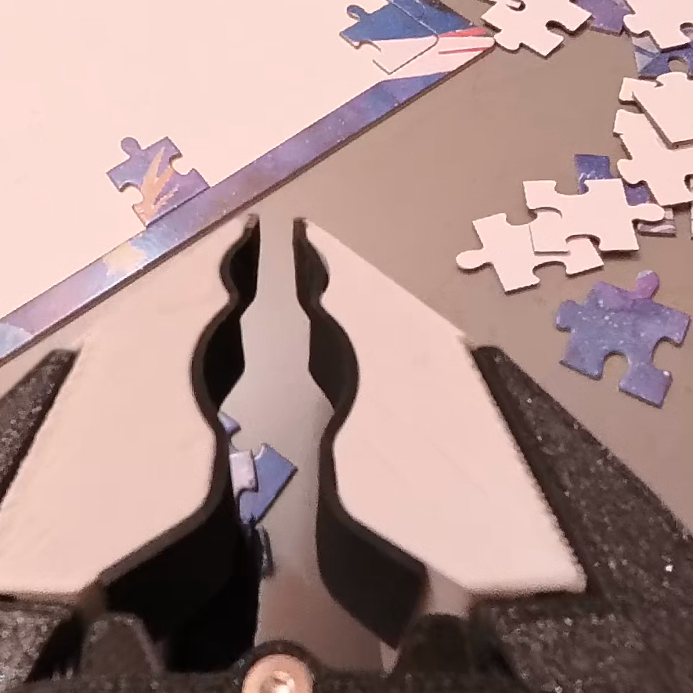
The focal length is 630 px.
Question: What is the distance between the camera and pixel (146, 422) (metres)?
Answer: 0.081 meters

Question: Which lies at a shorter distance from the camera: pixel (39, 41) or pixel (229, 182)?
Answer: Pixel (229, 182)

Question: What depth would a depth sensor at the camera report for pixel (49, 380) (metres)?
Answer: 0.086 meters

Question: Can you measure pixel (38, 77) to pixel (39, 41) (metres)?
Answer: 0.023 meters

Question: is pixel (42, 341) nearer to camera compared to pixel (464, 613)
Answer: No

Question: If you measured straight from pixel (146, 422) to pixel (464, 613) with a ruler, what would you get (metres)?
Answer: 0.044 meters

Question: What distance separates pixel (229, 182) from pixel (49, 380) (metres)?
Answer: 0.146 meters

